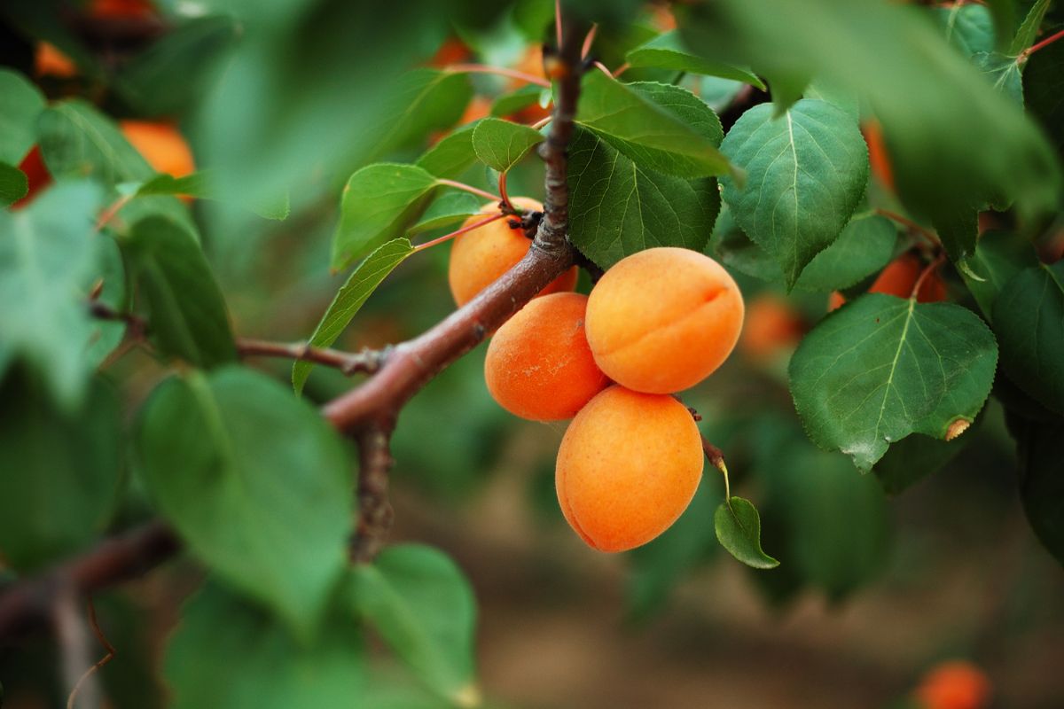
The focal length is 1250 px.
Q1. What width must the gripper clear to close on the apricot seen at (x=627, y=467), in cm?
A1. around 4.1 centimeters

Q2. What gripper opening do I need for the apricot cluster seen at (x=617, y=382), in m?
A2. around 0.070 meters

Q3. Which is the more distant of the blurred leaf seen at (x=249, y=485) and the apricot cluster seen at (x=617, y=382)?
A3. the apricot cluster

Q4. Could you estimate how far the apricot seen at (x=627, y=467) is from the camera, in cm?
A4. around 35.6 centimeters

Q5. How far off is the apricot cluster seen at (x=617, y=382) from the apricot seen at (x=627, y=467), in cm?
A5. around 3.2 centimeters

